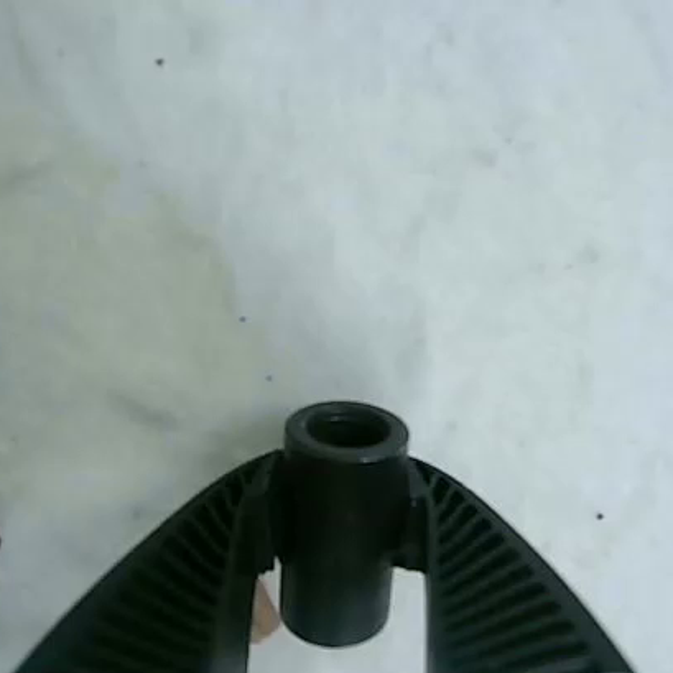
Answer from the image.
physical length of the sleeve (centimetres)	4.0
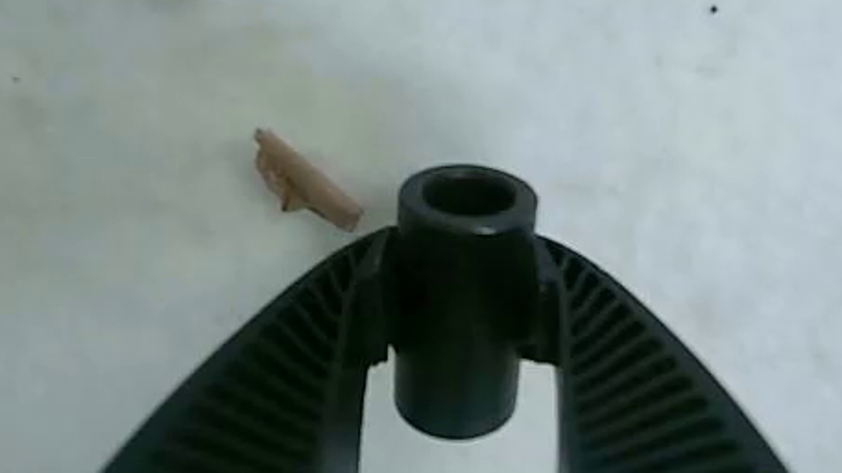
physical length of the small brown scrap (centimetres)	2.1
